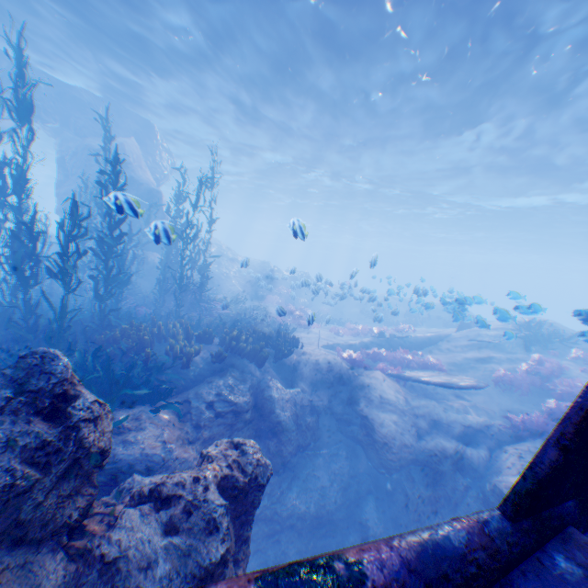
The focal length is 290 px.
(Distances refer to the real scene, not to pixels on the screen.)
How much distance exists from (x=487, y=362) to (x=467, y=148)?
42.1ft

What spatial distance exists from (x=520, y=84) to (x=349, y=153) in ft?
35.2

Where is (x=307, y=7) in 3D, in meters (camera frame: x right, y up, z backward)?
(0.47, 10.00, -10.27)

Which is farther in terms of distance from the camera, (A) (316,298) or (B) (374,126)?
(A) (316,298)

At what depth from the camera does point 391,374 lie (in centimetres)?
1229

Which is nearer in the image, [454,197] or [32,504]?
[32,504]

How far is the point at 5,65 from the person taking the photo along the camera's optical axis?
1603cm

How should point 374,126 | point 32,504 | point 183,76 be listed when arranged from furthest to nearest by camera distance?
point 374,126 > point 183,76 > point 32,504

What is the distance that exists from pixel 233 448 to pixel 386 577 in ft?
10.1

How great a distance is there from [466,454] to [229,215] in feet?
184

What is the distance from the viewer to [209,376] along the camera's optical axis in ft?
28.3

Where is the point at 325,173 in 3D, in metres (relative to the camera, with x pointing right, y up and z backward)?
(2.81, 10.72, -26.08)

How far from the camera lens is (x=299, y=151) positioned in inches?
878

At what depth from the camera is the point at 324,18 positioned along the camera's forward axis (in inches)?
417

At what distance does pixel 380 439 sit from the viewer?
9.12 m

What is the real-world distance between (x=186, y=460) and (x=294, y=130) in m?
19.5

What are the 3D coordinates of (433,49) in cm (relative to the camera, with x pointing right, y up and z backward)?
(527, 927, -1113)

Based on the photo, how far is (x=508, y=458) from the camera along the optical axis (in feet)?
28.3

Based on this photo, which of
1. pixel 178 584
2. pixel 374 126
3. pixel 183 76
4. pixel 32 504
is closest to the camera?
pixel 32 504

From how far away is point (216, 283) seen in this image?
22891 mm

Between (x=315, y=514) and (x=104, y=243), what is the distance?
1023 centimetres

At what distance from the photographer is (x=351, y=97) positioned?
585 inches

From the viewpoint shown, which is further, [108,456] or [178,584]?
[108,456]
